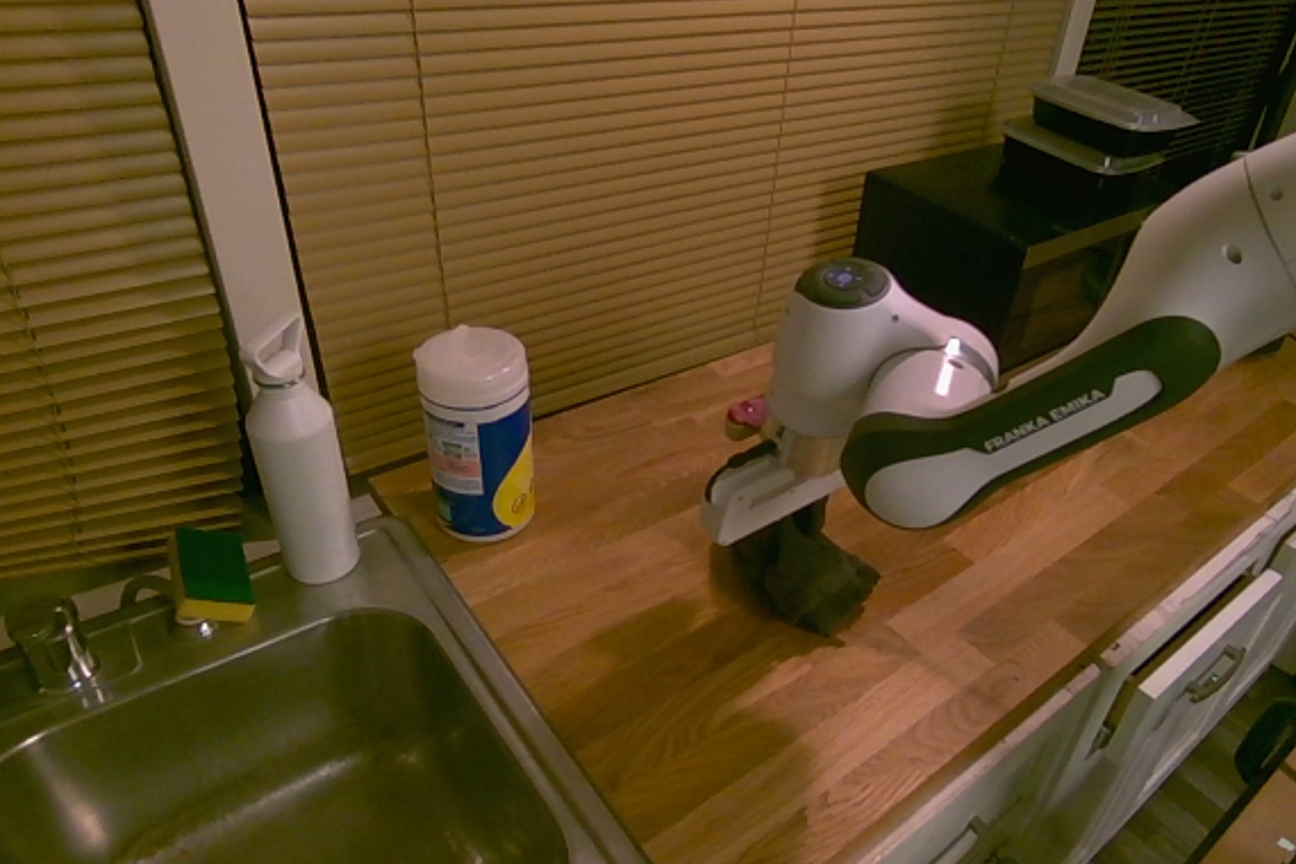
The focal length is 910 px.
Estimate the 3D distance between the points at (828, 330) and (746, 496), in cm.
17.8
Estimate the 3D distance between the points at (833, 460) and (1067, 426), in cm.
23.0
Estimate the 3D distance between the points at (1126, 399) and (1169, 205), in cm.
12.7
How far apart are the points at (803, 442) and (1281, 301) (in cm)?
35.5
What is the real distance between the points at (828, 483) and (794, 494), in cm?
4.1
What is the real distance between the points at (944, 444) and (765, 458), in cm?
20.7
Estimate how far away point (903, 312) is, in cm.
67.7
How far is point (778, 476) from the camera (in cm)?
78.3
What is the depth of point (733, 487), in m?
0.769
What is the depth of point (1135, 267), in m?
0.562
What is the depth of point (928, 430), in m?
0.612
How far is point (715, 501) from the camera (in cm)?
79.2
